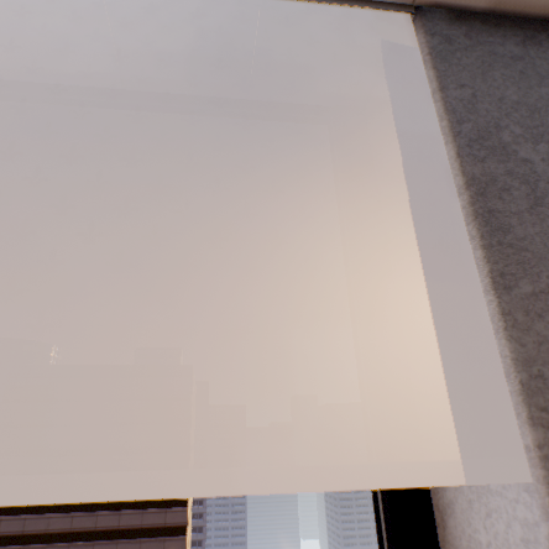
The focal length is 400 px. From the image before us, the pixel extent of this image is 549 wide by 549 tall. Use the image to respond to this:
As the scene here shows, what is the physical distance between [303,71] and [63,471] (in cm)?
5934

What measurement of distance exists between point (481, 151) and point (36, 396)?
6140 cm

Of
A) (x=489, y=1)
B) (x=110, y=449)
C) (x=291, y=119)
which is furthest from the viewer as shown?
(x=110, y=449)

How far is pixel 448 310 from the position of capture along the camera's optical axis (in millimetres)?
1105

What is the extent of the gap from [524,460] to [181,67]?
1.60m

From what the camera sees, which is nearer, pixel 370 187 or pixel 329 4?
pixel 329 4

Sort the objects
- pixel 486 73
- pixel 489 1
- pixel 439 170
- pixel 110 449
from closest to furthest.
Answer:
pixel 439 170
pixel 486 73
pixel 489 1
pixel 110 449

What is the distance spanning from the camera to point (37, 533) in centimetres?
4552

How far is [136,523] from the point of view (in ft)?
156

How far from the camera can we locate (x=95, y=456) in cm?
4947

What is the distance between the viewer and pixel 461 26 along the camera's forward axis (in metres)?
1.32

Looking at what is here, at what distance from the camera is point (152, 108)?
165 cm

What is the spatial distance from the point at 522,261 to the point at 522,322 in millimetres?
160

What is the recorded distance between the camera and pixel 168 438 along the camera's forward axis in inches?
2037

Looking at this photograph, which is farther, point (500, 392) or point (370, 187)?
point (370, 187)

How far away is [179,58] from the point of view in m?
1.46

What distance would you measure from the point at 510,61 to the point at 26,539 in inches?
2426

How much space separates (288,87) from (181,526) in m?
57.6

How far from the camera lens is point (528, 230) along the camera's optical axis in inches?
40.7

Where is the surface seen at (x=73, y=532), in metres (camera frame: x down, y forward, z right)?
(30.59, 46.15, -23.90)

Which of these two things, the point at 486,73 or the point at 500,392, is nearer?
the point at 500,392

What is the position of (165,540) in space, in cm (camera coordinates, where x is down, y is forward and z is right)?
(3216, 4743, -1329)

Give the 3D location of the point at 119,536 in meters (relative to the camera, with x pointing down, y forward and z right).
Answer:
(31.32, 46.82, -18.65)
